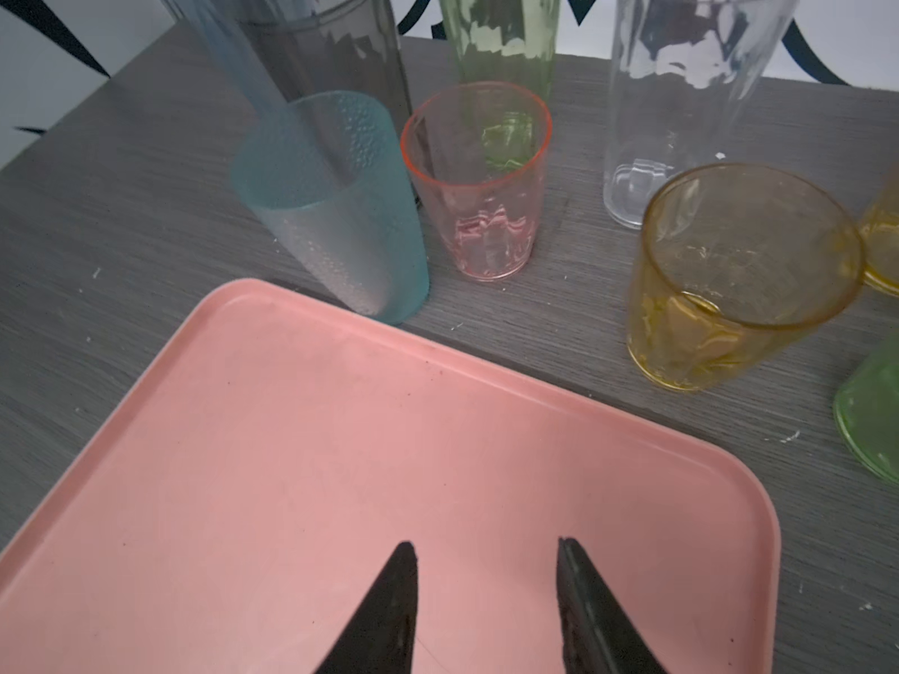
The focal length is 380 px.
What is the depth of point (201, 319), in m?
0.28
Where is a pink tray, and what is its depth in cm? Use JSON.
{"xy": [304, 438], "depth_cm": 23.5}
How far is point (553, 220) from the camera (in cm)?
29.2
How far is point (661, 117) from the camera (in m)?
0.21
